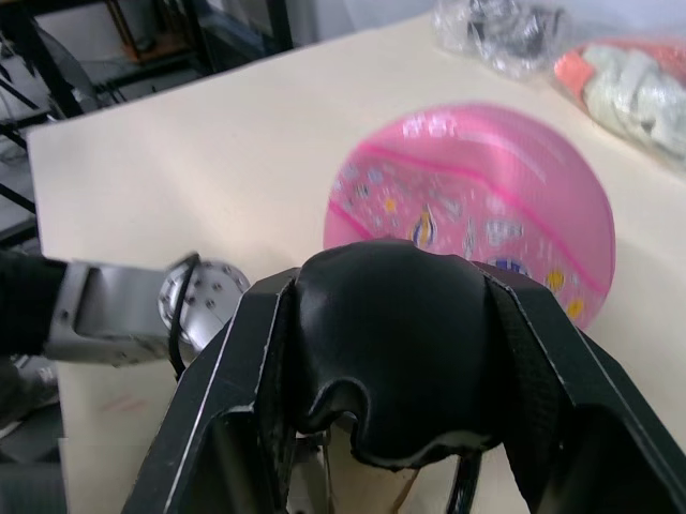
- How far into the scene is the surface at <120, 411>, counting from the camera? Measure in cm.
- 30.5 centimetres
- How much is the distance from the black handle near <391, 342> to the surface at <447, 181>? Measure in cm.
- 16.6 centimetres
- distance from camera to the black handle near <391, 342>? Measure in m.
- 0.067 metres
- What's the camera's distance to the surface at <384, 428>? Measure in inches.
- 2.4 inches
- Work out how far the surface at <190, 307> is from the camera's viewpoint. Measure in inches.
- 10.0 inches
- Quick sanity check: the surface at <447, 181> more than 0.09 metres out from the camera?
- Yes
